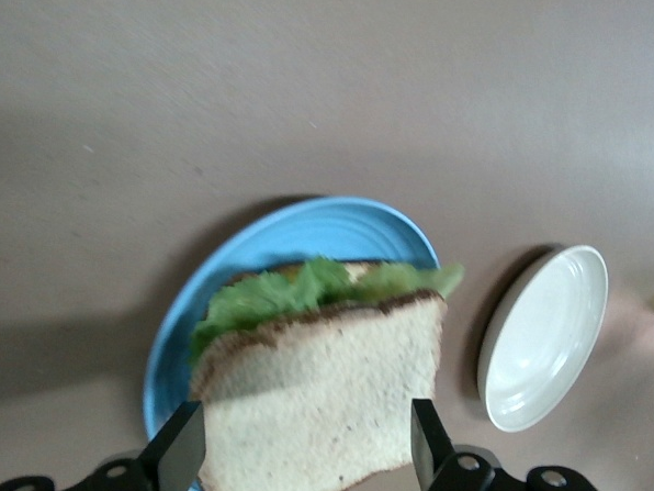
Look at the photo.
### How far is the lettuce at pixel (311,286) from where the picture was taken? A rough figure will do.
22 cm

### How far is the top slice at pixel (322,394) from where the picture was taken? A rough figure will do.
19 cm

### How far is the spot at (203,229) from where the picture was taken? A rough figure will do.
22 cm

### How far is the spot at (303,298) from where the picture was taken? A rough figure will do.
22 cm

### How far is the spot at (112,11) from where the picture was taken? A rough figure will do.
17 cm

### How far is the spot at (102,85) from where the picture was taken? A rough figure will do.
18 cm

### How far is the spot at (427,126) from where the picture was taken? A rough figure will do.
28 cm

### Pick the farther one: the spot at (554,19) or the spot at (61,25).
the spot at (554,19)

